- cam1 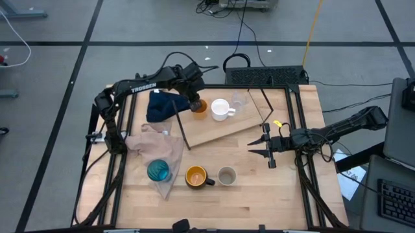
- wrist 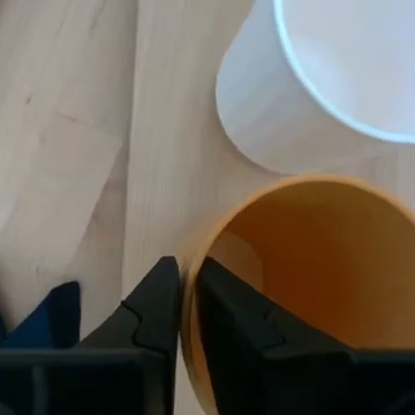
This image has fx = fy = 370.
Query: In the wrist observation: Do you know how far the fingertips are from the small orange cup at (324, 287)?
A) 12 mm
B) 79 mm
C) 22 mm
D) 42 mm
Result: B)
